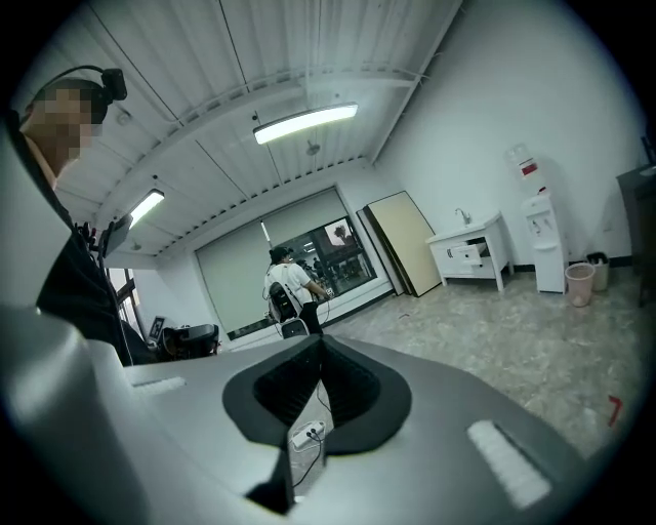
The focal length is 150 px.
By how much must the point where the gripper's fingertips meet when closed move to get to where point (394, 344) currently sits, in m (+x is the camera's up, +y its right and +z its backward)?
(-0.914, 0.818, -1.455)

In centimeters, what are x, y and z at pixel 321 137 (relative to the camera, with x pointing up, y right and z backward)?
(198.3, -2.8, -216.1)

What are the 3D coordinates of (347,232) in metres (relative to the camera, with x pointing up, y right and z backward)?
(0.606, 0.552, -3.401)

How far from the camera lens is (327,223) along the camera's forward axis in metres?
3.371

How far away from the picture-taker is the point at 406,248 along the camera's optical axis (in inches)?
99.15

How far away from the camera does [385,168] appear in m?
3.034

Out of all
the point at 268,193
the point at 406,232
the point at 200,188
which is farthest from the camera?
the point at 268,193

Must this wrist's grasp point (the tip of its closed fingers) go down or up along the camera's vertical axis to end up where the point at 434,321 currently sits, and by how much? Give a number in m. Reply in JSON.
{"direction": "down", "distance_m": 0.685}

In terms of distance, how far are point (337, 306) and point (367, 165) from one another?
320.4 centimetres

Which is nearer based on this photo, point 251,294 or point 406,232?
point 406,232

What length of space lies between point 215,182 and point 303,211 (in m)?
1.841

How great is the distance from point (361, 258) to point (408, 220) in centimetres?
127.1

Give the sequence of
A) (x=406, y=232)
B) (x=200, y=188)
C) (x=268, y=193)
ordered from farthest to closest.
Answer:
1. (x=268, y=193)
2. (x=406, y=232)
3. (x=200, y=188)

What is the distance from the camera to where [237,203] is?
2.893 m

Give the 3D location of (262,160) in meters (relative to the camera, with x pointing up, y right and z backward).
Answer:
(1.561, -0.947, -2.124)

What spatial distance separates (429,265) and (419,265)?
8.16 inches

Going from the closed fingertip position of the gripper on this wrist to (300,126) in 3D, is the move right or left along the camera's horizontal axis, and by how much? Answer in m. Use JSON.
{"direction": "left", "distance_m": 0.237}

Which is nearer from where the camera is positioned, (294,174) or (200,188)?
(200,188)

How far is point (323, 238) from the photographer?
3.363 m

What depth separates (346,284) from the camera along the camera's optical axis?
11.028 ft

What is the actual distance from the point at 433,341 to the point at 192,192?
3.741 meters

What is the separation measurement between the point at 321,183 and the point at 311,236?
3.837 ft

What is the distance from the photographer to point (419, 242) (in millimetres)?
2528

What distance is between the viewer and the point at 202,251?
124.41 inches

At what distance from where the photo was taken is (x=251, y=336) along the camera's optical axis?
10.062 feet

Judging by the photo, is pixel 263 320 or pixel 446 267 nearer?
pixel 446 267

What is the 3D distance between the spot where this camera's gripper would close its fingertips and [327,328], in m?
3.105
